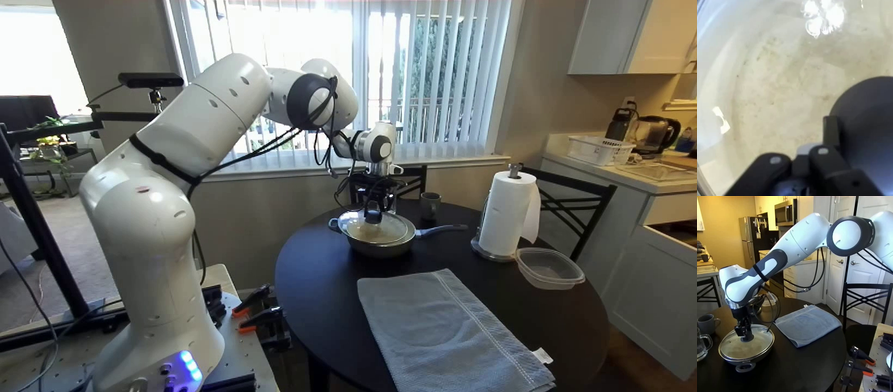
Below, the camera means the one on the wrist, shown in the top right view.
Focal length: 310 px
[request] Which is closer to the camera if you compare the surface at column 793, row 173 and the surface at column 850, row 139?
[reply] The surface at column 793, row 173
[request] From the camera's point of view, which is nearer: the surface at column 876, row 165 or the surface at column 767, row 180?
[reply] The surface at column 767, row 180
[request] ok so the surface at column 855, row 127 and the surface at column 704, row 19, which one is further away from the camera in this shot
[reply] The surface at column 704, row 19
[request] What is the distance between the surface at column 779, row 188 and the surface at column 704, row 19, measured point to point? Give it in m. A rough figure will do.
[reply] 0.13 m
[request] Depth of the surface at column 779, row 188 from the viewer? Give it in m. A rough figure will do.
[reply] 0.11 m
